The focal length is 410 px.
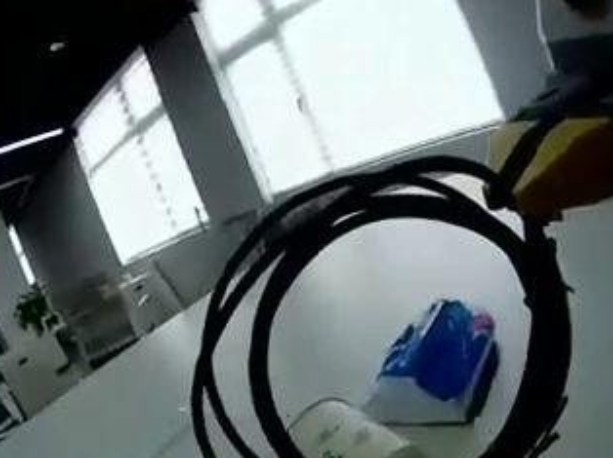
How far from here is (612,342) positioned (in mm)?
286

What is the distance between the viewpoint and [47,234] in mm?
5431

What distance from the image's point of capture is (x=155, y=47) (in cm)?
327.4

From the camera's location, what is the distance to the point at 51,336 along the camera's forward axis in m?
2.78

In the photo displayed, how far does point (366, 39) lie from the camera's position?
7.802ft

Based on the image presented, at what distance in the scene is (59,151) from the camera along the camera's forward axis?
4673 mm

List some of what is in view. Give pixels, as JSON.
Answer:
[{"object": "big windows", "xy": [311, 47]}]

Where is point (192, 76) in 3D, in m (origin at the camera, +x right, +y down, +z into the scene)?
(-0.941, -1.262, 3.153)

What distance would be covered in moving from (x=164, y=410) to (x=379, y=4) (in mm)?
2455

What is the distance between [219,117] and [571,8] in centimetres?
317.7

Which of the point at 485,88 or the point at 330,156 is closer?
the point at 485,88

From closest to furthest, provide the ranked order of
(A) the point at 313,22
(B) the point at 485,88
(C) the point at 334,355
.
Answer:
(C) the point at 334,355
(B) the point at 485,88
(A) the point at 313,22

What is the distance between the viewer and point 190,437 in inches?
17.20

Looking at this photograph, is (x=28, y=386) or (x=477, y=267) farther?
(x=28, y=386)

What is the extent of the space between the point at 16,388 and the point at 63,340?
83.7 centimetres

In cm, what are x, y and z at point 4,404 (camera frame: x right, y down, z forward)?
(-189.6, 97.6, 187.3)

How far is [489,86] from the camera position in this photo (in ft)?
6.78

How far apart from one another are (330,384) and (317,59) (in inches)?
99.61
